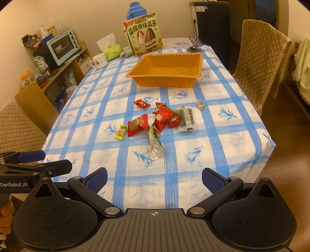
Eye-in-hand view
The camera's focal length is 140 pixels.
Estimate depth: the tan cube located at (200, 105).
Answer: 41.4 cm.
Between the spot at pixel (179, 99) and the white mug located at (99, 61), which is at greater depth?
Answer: The white mug located at (99, 61).
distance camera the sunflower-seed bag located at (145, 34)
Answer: 70.5 cm.
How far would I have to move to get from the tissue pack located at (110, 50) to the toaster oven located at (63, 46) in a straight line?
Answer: 80.2 cm.
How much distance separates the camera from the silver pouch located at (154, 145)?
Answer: 35.8 cm.
